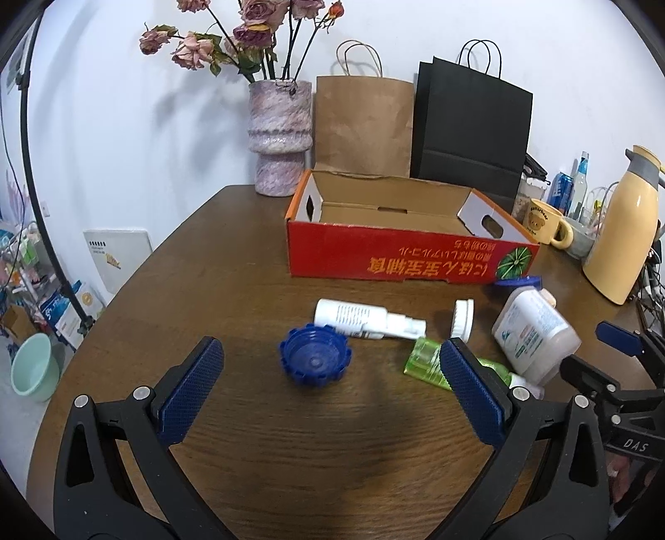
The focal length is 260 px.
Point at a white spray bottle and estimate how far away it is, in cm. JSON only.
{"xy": [366, 319], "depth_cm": 20.5}
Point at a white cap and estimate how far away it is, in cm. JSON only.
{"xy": [462, 317], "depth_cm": 20.0}
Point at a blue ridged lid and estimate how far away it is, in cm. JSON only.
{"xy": [315, 360], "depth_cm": 18.7}
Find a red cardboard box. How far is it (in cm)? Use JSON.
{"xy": [399, 260], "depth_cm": 27.0}
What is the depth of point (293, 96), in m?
0.39
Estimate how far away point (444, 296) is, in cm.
27.3
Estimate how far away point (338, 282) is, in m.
0.28
